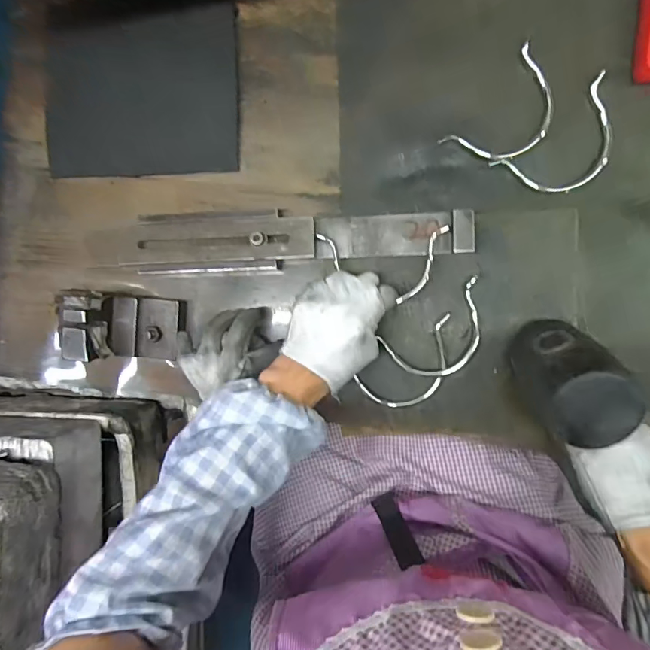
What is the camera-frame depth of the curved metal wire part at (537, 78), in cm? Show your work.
Edges: (529, 41), (438, 144)
True size across the line of sight ≈ 12.8 cm
Size in the image = √((529 − 438)² + (144 − 41)²) = 137 px
Focal length ≈ 450 px
Distance from the camera = focal length × true size ÷ size in the image = 450 × 12.8 ÷ 137 = 42.0 cm
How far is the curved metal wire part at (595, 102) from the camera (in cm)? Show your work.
Edges: (489, 166), (605, 70)
True size across the line of sight ≈ 14.1 cm
Size in the image = √((605 − 489)² + (166 − 70)²) = 151 px
Distance from the camera = focal length × true size ÷ size in the image = 450 × 14.1 ÷ 151 = 42.0 cm
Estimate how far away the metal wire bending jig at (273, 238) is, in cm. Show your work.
Edges: (120, 247), (475, 236)
True size across the line of sight ≈ 34.9 cm
Size in the image = √((475 − 120)² + (247 − 236)²) = 355 px
Distance from the camera = focal length × true size ÷ size in the image = 450 × 34.9 ÷ 355 = 44.2 cm
